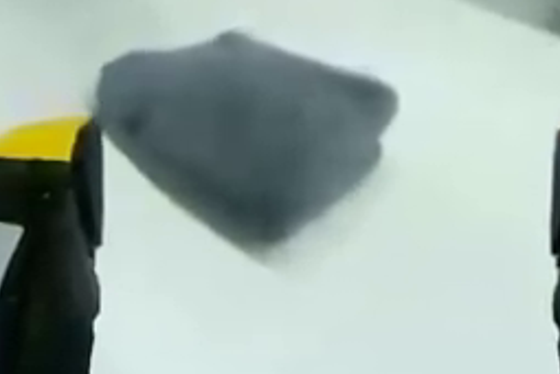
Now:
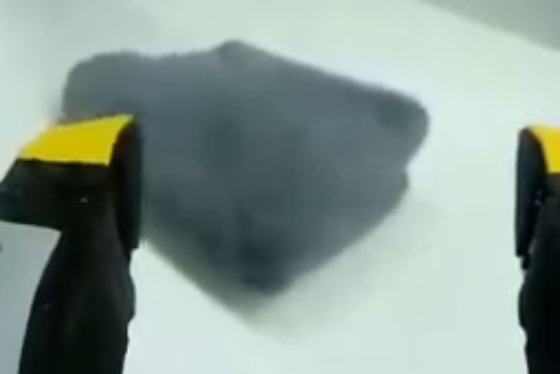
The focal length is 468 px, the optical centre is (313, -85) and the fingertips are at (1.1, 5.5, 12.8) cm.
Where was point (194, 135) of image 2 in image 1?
[208, 119]
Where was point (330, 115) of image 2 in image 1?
[317, 98]
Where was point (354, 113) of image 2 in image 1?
[337, 96]
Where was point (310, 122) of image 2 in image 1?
[301, 104]
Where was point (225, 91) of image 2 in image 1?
[228, 80]
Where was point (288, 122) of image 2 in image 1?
[283, 105]
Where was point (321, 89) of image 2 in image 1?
[309, 75]
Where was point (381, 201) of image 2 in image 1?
[359, 166]
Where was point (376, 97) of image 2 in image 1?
[355, 83]
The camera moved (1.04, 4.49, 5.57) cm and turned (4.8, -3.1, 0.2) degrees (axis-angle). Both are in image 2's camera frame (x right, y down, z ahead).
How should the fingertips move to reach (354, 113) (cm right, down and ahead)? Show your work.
Match in image 1: (337, 96)
Lens distortion: significant, but it mostly cancels in the depth
Corrected for the turn = (337, 96) rotated by (-4.8, 3.1, -0.2) degrees = (365, 143)
Parallax in y = 143 - 113 = 30 px
Pixels from centre = 143 - (-85) = 228 px
Depth = (focal length * move down - pixels from centre * move ahead) / parallax = (468 * 4.49 - 228 * 5.57) / 30 = (2101.32 - 1269.96) / 30 = 831.36 / 30 = 27.7 cm
Right of the camera: about 2.6 cm
Down from the camera: about 12.5 cm
Offset = (right, down, depth) - fingertips = (2.6, 12.5, 27.7) - (1.1, 5.5, 12.8) = (1.5, 7.0, 14.9) cm
Would closing now pinch that exact spot? no
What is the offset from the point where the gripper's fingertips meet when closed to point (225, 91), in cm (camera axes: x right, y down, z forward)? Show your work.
Match in image 1: (228, 80)
Lens distortion: significant, but it mostly cancels in the depth
Corrected for the turn = (228, 80) rotated by (-4.8, 3.1, -0.2) degrees = (252, 124)
Parallax in y = 124 - 91 = 33 px
Pixels from centre = 124 - (-85) = 209 px
Depth = (focal length * move down - pixels from centre * move ahead) / parallax = (468 * 4.49 - 209 * 5.57) / 33 = (2101.32 - 1164.13) / 33 = 937.19 / 33 = 28.4 cm
Right of the camera: about -5.8 cm
Down from the camera: about 11.4 cm
Offset = (right, down, depth) - fingertips = (-5.8, 11.4, 28.4) - (1.1, 5.5, 12.8) = (-6.9, 5.9, 15.6) cm
Would closing now pinch that exact spot? no
